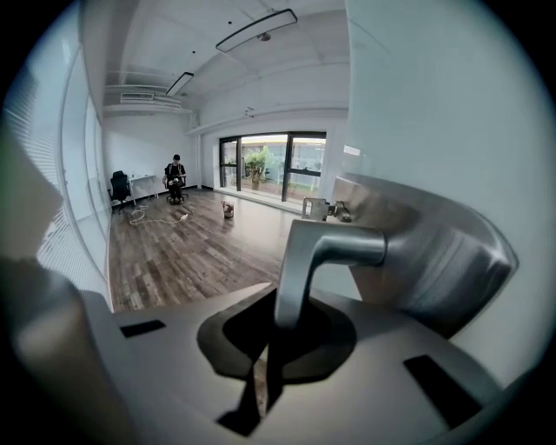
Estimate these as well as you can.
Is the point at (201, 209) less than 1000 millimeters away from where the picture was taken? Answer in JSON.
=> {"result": false}
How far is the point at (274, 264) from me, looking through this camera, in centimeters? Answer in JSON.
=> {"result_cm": 146.8}
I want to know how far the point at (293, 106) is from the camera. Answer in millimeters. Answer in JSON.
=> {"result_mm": 1838}
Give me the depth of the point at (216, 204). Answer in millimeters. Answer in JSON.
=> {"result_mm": 3144}
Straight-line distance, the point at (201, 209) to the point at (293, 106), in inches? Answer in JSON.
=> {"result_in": 111.9}
